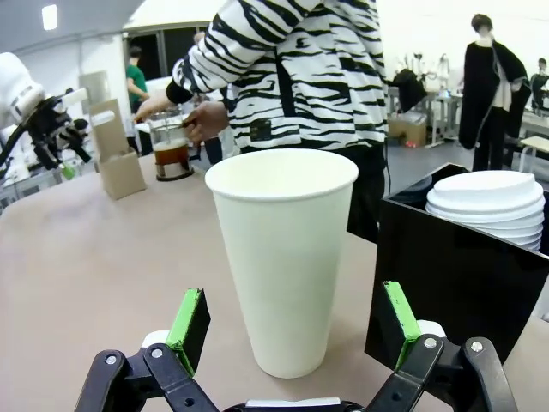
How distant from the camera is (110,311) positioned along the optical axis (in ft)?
1.024

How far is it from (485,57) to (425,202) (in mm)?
2967

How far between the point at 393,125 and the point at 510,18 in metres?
2.594

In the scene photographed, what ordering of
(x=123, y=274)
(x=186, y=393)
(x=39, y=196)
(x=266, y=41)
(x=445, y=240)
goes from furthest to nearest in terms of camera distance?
(x=39, y=196)
(x=266, y=41)
(x=123, y=274)
(x=445, y=240)
(x=186, y=393)

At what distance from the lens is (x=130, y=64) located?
12.062 feet

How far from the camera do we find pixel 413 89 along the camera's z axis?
3.876 meters

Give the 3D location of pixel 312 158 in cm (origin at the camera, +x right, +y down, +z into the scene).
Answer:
(2.6, -3.7, 20.9)

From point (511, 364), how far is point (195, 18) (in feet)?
22.729

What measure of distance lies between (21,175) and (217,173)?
2.275 m

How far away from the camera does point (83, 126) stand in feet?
2.029

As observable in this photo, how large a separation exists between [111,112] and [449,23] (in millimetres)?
5072

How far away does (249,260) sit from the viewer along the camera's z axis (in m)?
0.175

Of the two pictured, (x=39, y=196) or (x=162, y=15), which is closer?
(x=39, y=196)

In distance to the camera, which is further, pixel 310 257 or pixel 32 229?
pixel 32 229

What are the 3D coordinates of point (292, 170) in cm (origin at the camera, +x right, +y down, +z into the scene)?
(1.2, -3.0, 21.6)

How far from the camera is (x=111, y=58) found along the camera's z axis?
5.001 meters

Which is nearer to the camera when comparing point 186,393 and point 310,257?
point 186,393

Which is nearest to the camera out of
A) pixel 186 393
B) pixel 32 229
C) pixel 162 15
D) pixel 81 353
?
pixel 186 393

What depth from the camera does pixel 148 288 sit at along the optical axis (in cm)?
34.8

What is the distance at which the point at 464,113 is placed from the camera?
8.335 ft

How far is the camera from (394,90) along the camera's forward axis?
4009mm

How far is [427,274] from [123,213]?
568 millimetres

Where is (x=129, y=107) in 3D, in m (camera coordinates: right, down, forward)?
(-2.761, -2.014, 5.290)
